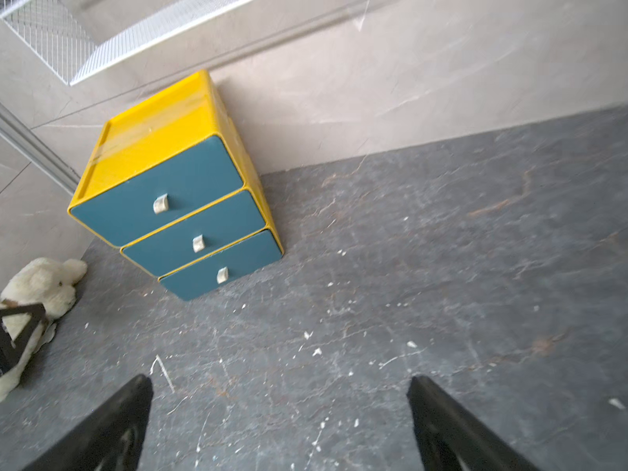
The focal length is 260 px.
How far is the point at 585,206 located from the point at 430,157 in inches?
7.84

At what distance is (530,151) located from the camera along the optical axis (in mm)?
442

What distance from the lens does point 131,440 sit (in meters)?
0.074

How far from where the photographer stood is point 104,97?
485 mm

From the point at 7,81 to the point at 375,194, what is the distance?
29.58 inches

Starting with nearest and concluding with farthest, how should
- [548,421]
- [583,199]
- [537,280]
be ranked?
[548,421] < [537,280] < [583,199]

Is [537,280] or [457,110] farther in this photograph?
[457,110]

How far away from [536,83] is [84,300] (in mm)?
868

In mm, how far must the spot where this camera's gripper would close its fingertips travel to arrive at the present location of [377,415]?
249

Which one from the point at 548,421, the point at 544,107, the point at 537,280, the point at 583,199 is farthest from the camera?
the point at 544,107

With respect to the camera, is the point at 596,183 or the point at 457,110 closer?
the point at 596,183

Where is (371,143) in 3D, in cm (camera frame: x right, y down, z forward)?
(10.7, -16.7, 53.1)

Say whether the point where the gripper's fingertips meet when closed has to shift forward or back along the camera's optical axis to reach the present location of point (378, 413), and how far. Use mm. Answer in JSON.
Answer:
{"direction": "forward", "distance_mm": 199}

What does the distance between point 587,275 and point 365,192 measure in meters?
0.281

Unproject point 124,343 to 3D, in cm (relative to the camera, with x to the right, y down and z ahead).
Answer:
(-32.0, 17.0, 41.1)

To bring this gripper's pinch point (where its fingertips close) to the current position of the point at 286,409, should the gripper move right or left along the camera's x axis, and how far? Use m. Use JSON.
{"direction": "left", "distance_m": 0.024}

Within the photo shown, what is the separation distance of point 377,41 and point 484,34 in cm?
14.3

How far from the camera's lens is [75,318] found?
46.7cm

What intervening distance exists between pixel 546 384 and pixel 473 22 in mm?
417

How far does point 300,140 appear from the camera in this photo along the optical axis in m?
0.533

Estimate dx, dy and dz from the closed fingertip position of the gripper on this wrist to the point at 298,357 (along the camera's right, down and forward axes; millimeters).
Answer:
(-12, 97, 248)

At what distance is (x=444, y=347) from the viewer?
317 millimetres

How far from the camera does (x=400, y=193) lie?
1.488 feet

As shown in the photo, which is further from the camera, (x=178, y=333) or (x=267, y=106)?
(x=267, y=106)

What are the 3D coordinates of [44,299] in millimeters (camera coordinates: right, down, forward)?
(-503, 112, 437)

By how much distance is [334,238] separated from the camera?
43.5cm

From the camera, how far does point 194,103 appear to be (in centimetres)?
31.9
